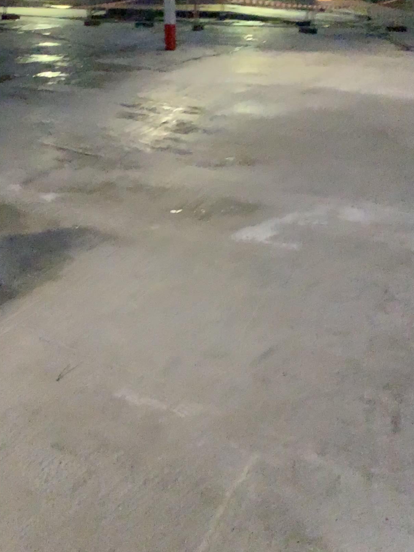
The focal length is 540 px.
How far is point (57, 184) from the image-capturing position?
4.03 metres

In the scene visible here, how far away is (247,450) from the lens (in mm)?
1813

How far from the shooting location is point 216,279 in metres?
2.86

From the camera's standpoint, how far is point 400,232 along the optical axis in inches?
138

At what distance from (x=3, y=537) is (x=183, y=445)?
590 mm

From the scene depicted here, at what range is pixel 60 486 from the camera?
168 cm

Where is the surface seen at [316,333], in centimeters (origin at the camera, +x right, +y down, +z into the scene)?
(49, 26, 245)

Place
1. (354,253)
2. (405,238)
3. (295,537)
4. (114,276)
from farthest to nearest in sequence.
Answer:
1. (405,238)
2. (354,253)
3. (114,276)
4. (295,537)

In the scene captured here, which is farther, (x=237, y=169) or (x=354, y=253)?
(x=237, y=169)

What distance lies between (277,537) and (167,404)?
636mm

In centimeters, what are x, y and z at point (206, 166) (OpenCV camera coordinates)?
(-1, -91, 446)

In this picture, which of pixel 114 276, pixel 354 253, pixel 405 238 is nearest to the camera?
pixel 114 276

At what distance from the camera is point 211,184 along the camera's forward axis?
414 cm

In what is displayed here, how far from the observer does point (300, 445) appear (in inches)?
72.2

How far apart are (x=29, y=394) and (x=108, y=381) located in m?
0.29

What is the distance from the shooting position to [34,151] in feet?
15.1

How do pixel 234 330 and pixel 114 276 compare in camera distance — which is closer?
pixel 234 330

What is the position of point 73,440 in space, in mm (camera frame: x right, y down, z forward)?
(-450, 552, 1838)

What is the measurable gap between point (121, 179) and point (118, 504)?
2934 millimetres

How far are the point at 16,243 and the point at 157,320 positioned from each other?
1.20 m

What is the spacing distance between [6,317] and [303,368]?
1.35m

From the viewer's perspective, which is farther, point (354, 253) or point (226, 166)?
point (226, 166)

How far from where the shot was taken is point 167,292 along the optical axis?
2.73m
